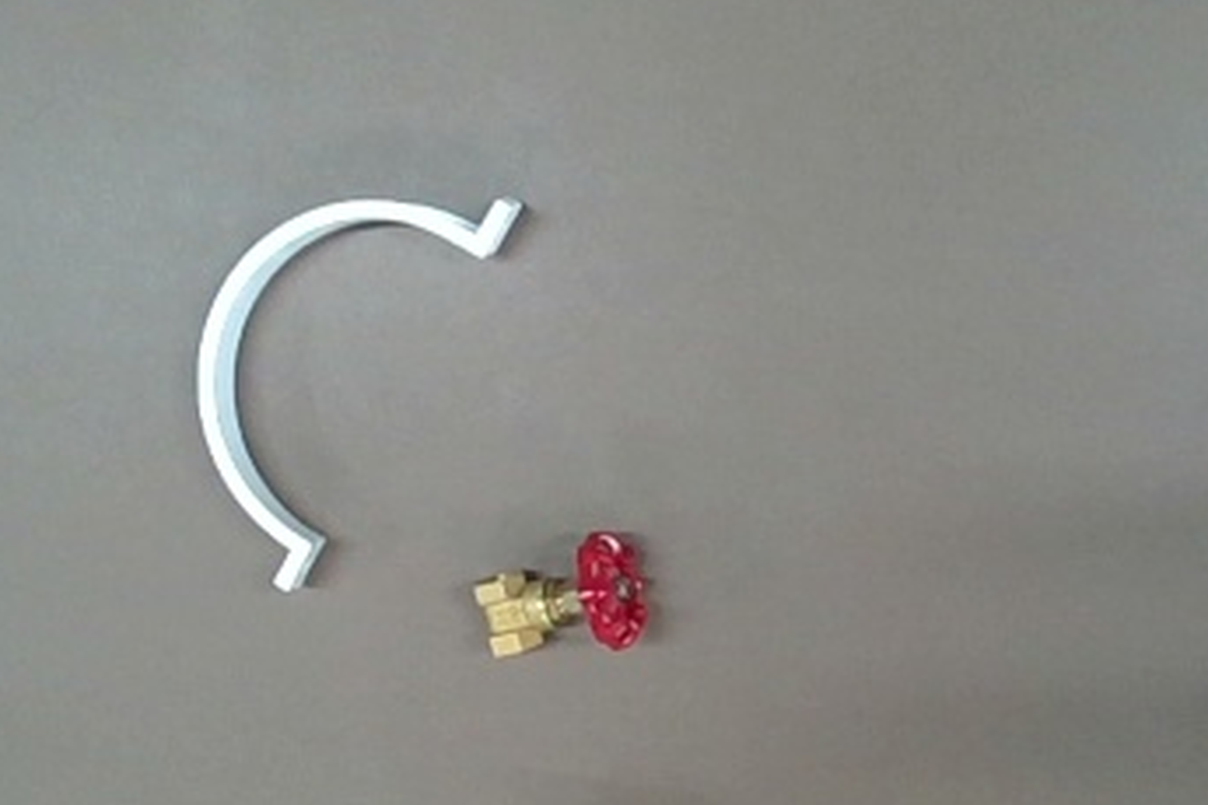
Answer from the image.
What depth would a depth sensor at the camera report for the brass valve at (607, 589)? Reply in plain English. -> Roughly 57.9cm from the viewpoint.
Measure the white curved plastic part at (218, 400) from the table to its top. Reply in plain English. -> It's 2.5cm tall.
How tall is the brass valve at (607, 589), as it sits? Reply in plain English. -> It stands 4.6cm high.
